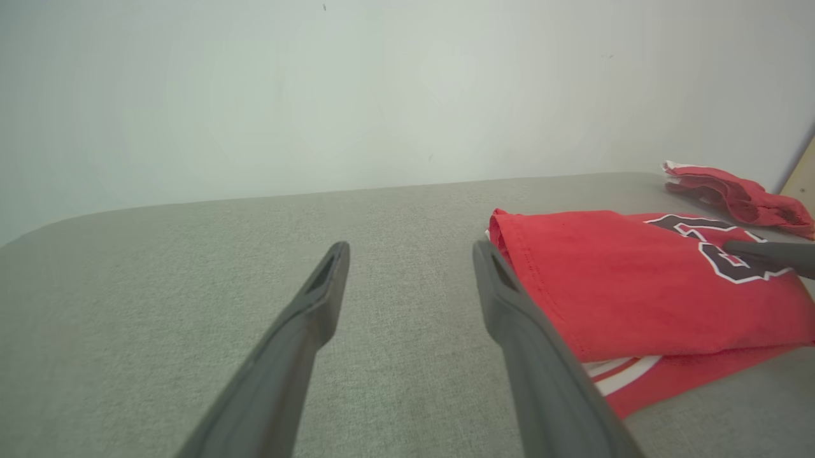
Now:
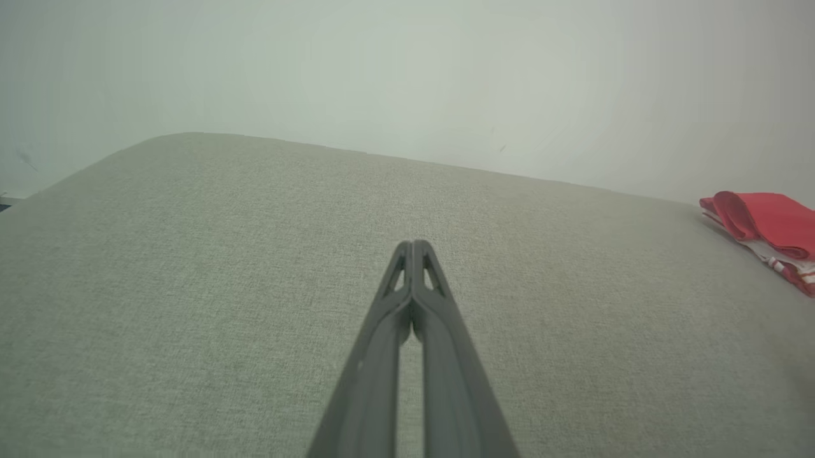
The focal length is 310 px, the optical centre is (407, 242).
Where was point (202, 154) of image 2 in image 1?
[71, 249]
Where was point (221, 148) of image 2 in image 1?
[97, 235]
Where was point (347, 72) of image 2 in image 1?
[241, 111]
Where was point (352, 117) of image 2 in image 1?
[260, 157]
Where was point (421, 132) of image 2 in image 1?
[340, 157]
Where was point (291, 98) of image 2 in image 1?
[185, 152]
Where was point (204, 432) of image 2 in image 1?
out of view
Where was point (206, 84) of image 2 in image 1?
[82, 157]
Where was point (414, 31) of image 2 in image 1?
[303, 54]
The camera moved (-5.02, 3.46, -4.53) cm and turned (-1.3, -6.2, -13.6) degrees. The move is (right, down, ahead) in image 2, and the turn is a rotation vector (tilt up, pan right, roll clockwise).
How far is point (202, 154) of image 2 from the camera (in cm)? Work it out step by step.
In image 1: (71, 249)
Lens distortion: too large to triangulate
Depth ≈ 40.1 cm
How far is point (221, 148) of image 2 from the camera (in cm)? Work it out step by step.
In image 1: (97, 235)
Lens distortion: too large to triangulate
Depth ≈ 42.4 cm
